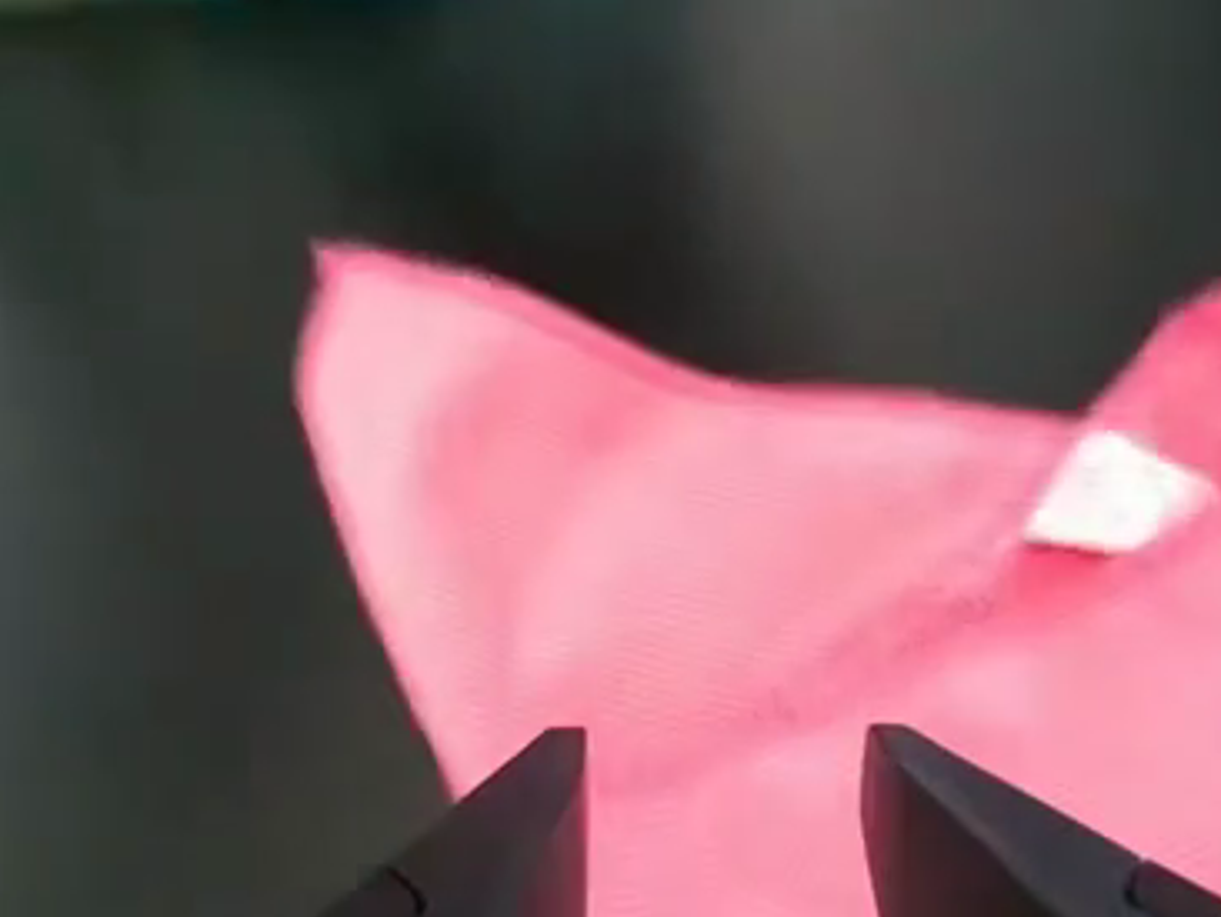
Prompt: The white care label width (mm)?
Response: 21 mm

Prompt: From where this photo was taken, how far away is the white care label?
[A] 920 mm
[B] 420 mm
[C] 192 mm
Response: C

